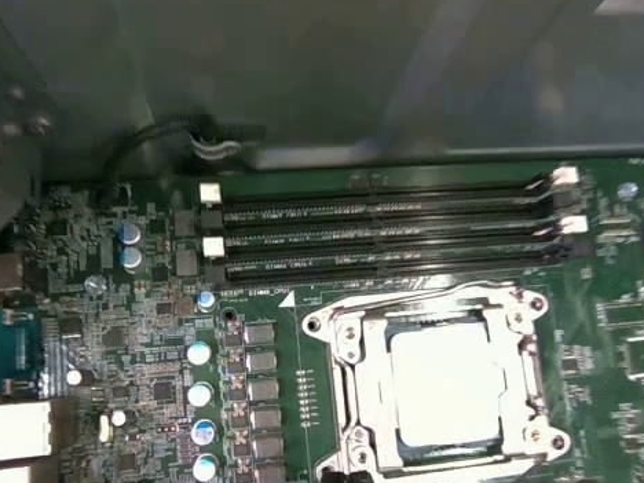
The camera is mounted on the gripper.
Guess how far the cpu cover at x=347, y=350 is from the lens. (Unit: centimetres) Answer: The cpu cover at x=347, y=350 sits about 20.8 centimetres away.
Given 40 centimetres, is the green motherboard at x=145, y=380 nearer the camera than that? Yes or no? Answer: Yes
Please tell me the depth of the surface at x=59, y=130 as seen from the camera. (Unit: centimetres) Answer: It's roughly 17.1 centimetres from the lens.
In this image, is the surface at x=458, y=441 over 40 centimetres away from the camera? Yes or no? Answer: No
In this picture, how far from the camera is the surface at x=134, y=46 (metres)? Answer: Around 0.139 metres.
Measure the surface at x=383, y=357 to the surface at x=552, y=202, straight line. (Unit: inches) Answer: roughly 3.6 inches
